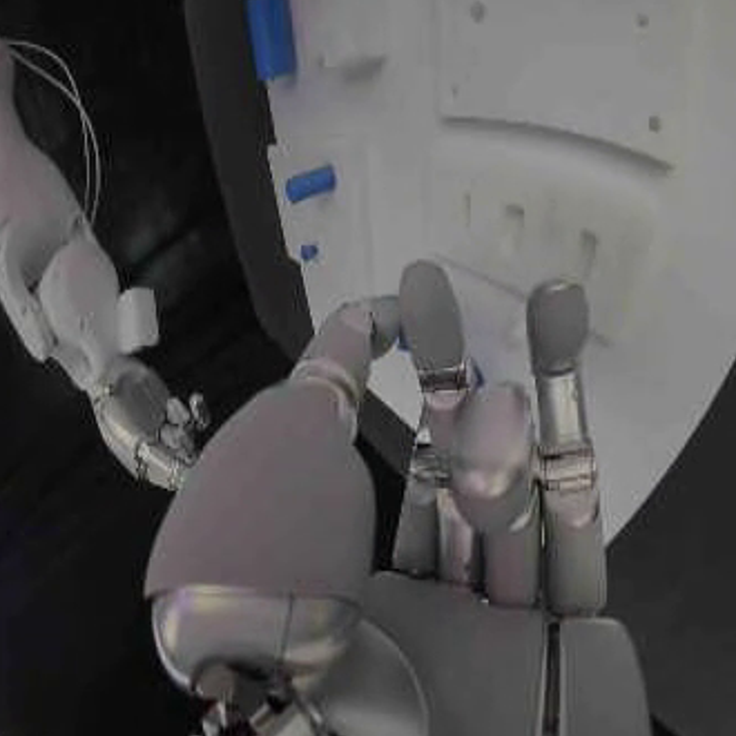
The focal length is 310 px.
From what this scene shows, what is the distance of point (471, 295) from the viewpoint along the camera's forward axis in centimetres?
17.5

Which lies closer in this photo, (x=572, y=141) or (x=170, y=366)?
(x=572, y=141)

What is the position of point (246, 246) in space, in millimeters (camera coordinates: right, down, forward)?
(-214, -173, 507)

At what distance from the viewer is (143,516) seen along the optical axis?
82.3 centimetres

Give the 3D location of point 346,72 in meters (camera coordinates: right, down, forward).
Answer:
(-0.016, -0.159, 0.172)

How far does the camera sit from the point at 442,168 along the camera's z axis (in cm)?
15.1

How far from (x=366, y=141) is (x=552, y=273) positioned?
0.445ft

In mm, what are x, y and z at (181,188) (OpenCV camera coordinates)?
(-607, -477, 843)

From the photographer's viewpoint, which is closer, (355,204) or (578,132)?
(578,132)

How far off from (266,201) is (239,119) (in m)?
0.099

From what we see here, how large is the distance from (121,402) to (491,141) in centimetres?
34.9

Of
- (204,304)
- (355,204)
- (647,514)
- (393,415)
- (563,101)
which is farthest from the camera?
(204,304)

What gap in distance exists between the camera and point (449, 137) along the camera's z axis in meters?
0.141

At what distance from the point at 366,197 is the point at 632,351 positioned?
18.0 cm

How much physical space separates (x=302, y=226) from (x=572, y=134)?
9.54 inches

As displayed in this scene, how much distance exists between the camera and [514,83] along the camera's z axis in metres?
0.101

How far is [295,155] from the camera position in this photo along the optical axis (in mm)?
247

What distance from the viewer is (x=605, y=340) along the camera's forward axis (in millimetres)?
113

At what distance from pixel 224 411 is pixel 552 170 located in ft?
3.679

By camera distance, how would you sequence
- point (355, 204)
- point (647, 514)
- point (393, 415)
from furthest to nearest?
point (393, 415) → point (355, 204) → point (647, 514)

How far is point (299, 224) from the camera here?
28.8 centimetres

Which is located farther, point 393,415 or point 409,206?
point 393,415

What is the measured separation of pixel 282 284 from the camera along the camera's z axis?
44.6cm
